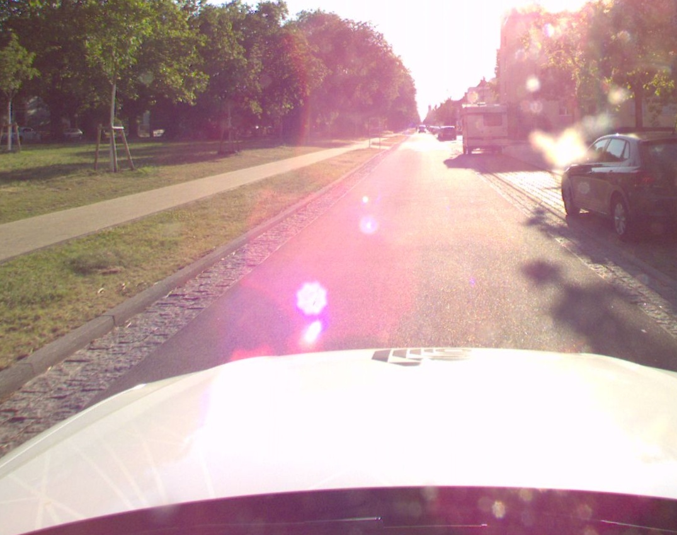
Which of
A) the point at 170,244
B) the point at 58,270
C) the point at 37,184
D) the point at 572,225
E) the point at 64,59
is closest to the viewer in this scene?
the point at 58,270

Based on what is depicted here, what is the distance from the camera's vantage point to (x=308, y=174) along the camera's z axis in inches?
778

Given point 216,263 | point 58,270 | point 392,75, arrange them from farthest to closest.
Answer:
point 392,75
point 216,263
point 58,270

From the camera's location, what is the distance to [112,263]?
7.17 metres

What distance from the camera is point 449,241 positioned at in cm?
815

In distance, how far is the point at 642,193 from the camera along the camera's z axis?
24.5 feet

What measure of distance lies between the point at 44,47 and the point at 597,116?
5170 centimetres

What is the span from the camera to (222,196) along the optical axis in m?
13.4

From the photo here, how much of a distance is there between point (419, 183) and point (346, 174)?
397 cm

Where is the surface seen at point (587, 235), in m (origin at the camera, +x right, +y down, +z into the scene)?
(3.55, -0.41, 8.45)

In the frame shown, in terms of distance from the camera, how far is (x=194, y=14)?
65103mm

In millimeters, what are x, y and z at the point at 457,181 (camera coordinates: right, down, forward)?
(3500, -2415, 17470)

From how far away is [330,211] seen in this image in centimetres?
1187

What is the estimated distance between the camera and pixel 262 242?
893 centimetres

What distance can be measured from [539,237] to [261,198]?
688 cm

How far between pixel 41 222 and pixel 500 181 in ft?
39.7

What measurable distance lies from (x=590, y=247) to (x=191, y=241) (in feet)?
17.4

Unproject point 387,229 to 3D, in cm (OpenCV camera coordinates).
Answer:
(76, -56, 920)

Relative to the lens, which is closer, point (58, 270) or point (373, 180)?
point (58, 270)

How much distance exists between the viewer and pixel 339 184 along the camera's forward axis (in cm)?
1777

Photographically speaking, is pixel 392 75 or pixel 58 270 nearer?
pixel 58 270

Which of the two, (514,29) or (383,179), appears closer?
(383,179)

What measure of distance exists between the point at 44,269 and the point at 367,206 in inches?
260
